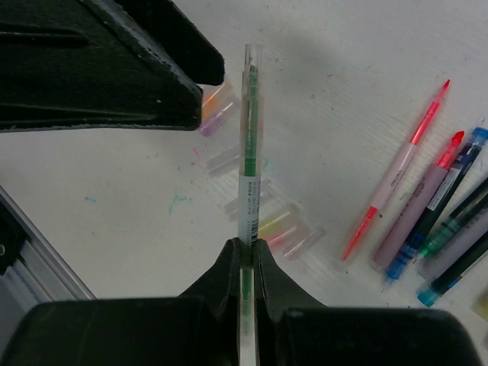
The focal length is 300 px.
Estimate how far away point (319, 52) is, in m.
0.221
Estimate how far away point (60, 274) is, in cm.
33.3
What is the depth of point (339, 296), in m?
0.223
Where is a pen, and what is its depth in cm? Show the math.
Pixel: (400, 164)
Edges: (343, 260), (449, 82)
Size in the image = sqrt((449 - 343)**2 + (260 - 82)**2) = 207 px
True size ~ 13.7 cm
Distance from the camera = focal length * true size / size in the image = 300 * 13.7 / 207 = 19.9 cm
